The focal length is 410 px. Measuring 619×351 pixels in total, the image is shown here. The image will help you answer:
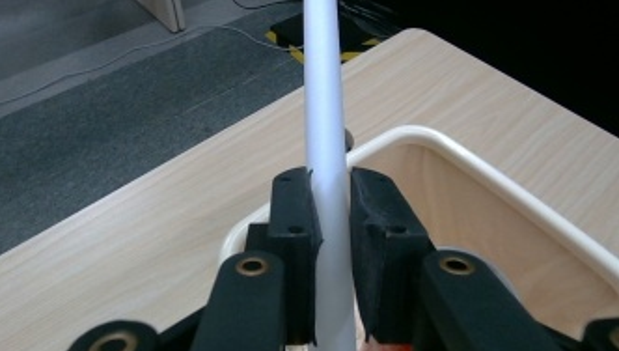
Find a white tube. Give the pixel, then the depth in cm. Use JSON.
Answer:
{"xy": [323, 92], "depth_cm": 12.9}

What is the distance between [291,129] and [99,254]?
8.81 inches

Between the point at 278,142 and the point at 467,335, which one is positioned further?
the point at 278,142

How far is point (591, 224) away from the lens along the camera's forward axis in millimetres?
384

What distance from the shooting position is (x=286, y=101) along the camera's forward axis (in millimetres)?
470

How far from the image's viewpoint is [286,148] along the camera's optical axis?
42.6 centimetres

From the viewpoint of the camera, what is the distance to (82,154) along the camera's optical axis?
1.23 metres

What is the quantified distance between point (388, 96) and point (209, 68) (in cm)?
115.0

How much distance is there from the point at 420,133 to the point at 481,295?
18.8 cm

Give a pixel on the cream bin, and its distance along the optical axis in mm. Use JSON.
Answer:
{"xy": [556, 232], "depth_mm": 209}

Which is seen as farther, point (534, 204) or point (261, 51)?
point (261, 51)

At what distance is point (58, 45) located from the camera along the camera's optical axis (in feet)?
5.09

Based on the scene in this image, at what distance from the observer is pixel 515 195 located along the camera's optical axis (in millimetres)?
219

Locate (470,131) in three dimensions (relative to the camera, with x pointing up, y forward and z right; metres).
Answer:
(0.048, 0.451, 0.178)

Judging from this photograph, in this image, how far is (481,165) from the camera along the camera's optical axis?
230 mm

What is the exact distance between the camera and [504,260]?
0.817 ft

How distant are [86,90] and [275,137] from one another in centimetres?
124.8

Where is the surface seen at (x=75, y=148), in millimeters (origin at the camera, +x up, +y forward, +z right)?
(85, 1238, -732)
